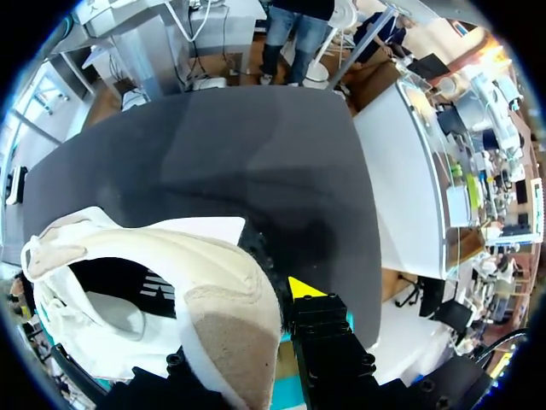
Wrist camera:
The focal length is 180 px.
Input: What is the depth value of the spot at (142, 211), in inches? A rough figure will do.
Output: Approximately 15 inches.
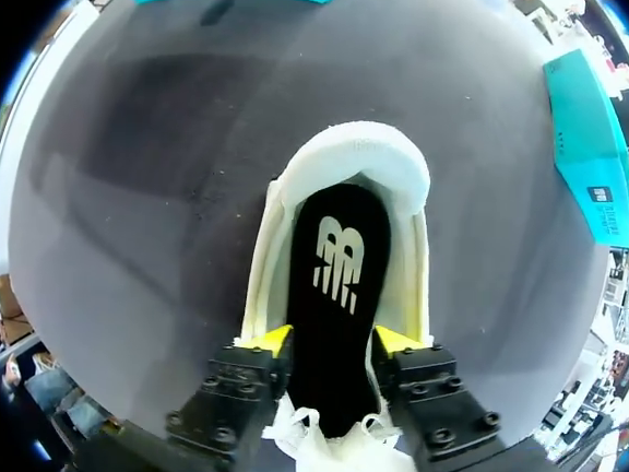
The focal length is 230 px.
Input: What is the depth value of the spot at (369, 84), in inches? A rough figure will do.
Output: Approximately 7 inches.
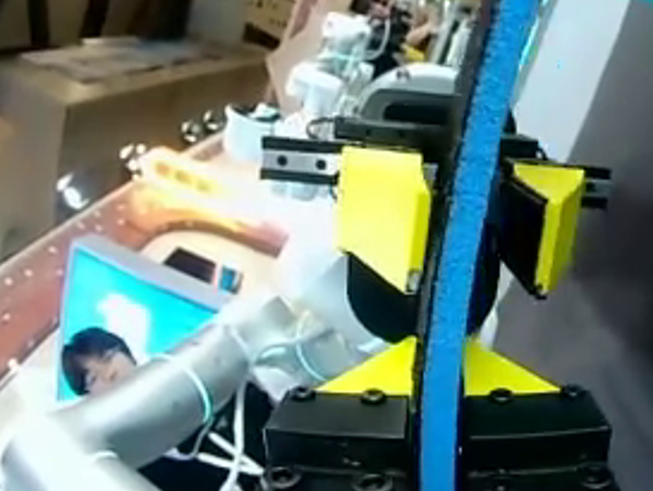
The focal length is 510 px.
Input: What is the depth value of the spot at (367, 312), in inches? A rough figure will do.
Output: Approximately 9 inches.
